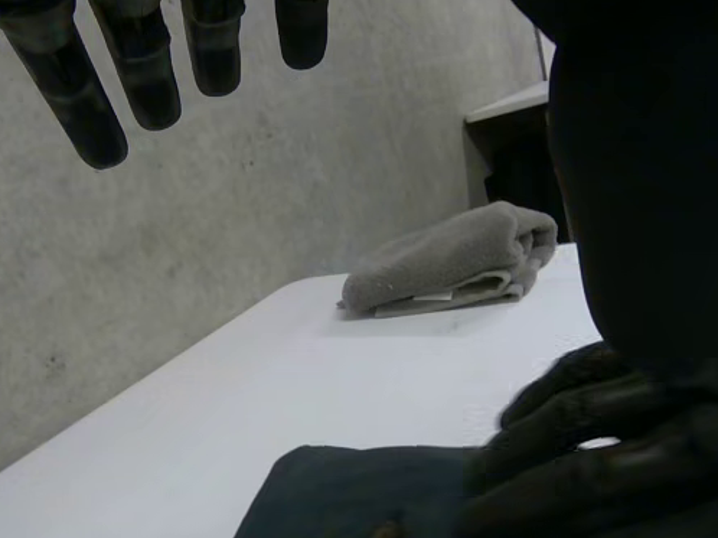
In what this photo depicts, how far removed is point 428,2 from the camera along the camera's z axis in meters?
1.61

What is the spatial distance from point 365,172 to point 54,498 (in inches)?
35.88

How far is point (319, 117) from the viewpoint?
1.10 m

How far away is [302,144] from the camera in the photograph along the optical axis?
3.434ft

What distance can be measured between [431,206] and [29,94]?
41.06 inches

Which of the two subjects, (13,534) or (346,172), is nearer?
(13,534)

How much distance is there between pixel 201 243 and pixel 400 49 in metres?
0.86

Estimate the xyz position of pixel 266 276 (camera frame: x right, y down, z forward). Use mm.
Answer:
(-154, 12, 930)

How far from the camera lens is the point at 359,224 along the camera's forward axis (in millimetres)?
1193

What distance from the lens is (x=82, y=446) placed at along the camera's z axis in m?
0.55

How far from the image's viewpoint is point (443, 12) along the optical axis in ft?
5.54

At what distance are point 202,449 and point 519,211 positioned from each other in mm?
398

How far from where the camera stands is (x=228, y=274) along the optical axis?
856 mm

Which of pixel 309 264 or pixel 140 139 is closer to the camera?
pixel 140 139

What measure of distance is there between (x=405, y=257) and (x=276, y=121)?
1.535 feet

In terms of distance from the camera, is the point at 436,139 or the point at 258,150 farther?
the point at 436,139

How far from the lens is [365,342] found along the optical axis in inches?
23.74

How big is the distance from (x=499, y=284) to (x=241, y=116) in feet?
1.75

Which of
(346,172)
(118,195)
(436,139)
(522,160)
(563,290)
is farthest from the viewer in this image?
(522,160)

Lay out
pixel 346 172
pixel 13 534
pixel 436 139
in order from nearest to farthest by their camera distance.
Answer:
1. pixel 13 534
2. pixel 346 172
3. pixel 436 139

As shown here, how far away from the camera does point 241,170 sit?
904 mm

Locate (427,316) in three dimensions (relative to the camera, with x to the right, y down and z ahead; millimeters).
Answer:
(74, 53, 627)

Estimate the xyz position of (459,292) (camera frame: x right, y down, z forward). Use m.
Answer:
(0.108, 0.025, 0.621)
